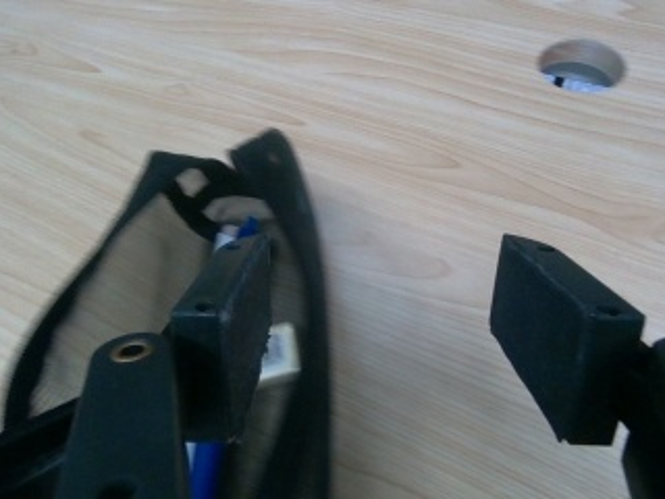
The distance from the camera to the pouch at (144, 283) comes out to 20 centimeters.
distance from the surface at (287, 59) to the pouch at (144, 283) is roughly 19 centimeters
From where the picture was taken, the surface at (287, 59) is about 31 centimeters away.
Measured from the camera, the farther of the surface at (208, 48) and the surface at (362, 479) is the surface at (208, 48).
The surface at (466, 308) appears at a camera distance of 20 centimeters.
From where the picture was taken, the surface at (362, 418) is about 19 centimeters away.
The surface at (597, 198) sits 22 centimeters from the camera.
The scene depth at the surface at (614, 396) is 7 centimeters.
